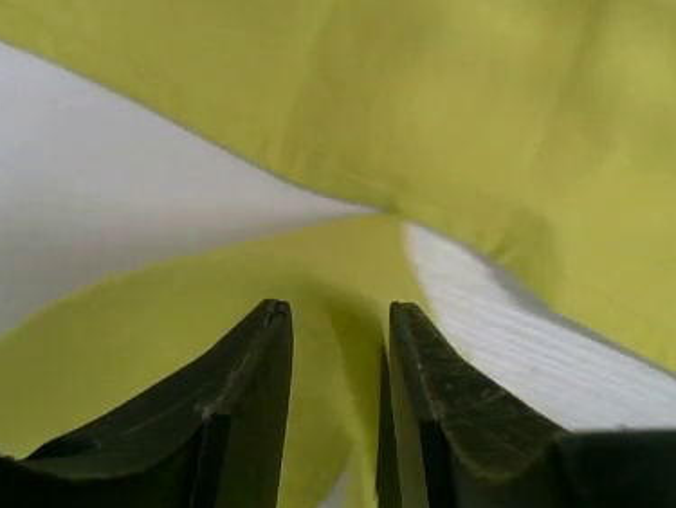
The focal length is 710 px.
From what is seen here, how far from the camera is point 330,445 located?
0.32m

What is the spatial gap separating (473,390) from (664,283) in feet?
0.85

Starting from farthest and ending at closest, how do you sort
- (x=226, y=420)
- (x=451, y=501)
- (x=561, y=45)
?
(x=561, y=45), (x=226, y=420), (x=451, y=501)

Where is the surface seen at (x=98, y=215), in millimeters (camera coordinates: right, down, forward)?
(-108, -18, 322)

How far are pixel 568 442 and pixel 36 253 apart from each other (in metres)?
0.33

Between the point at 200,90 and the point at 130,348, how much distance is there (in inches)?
4.69

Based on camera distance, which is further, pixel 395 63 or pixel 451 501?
pixel 395 63

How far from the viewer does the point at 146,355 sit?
0.32 metres

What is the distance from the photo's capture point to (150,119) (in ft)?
1.04

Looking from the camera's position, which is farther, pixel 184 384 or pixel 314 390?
pixel 314 390

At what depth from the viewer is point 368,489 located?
32.6 centimetres

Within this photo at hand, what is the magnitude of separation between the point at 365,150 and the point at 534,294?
0.10 metres

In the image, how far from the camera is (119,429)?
0.08m

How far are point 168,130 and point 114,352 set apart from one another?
0.10 metres

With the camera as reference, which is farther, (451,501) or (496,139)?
(496,139)

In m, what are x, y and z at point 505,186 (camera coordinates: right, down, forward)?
(0.073, -0.029, 0.303)

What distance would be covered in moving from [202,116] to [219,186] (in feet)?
0.10

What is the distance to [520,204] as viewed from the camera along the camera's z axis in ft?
0.99

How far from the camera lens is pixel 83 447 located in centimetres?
7.5

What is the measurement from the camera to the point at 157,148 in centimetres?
31.8

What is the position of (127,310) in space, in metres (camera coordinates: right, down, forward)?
(-0.095, 0.025, 0.322)

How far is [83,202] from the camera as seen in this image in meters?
0.32

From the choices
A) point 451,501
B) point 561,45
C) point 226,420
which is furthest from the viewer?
point 561,45
